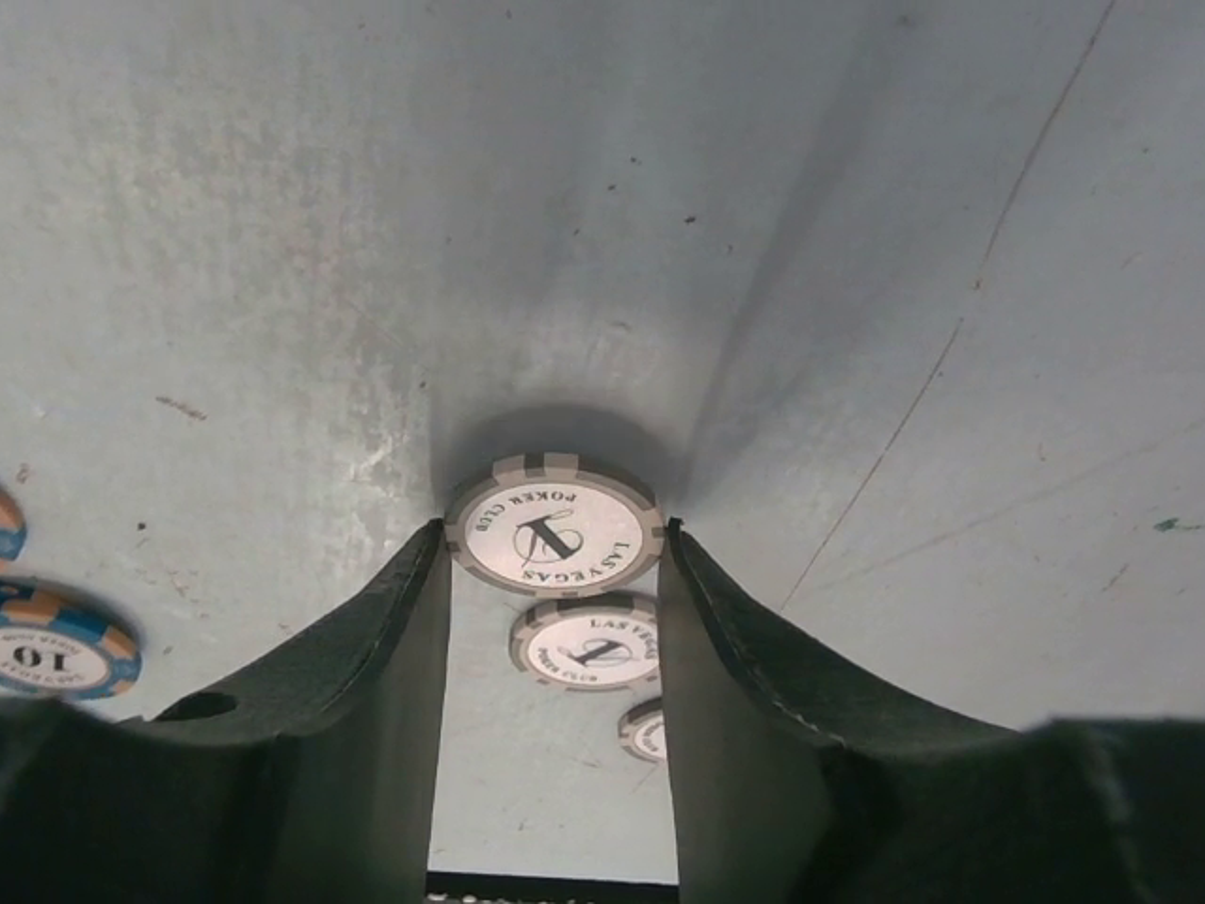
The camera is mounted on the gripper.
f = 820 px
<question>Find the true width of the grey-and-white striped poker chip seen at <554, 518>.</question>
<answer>39 millimetres</answer>
